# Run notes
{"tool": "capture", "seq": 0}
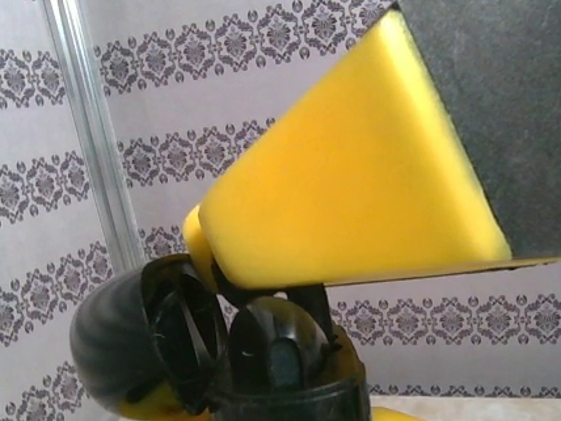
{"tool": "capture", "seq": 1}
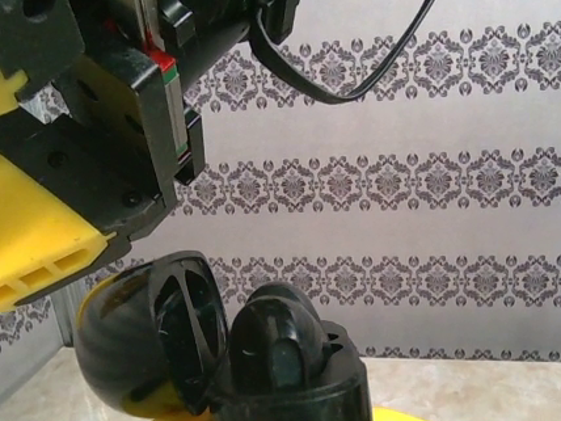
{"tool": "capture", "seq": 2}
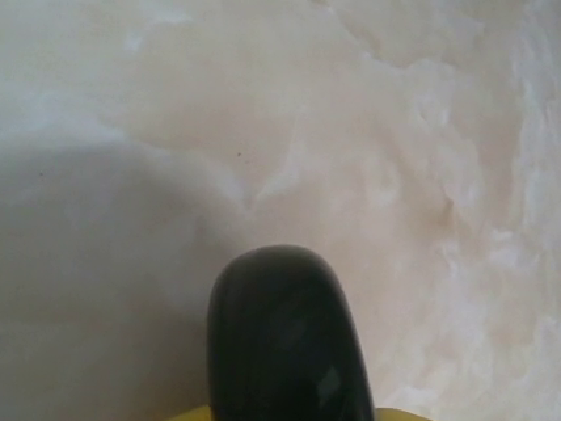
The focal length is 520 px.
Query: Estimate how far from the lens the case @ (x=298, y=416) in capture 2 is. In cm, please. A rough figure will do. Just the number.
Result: 6
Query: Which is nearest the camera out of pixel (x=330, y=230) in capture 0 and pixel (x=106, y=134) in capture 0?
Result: pixel (x=330, y=230) in capture 0
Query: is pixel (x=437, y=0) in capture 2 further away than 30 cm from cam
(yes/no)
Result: No
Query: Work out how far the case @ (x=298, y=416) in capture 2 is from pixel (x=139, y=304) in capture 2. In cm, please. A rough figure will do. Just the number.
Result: 5
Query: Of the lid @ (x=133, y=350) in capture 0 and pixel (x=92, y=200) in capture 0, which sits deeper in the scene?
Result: pixel (x=92, y=200) in capture 0
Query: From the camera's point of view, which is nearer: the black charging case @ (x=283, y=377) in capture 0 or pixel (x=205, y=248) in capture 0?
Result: black charging case @ (x=283, y=377) in capture 0
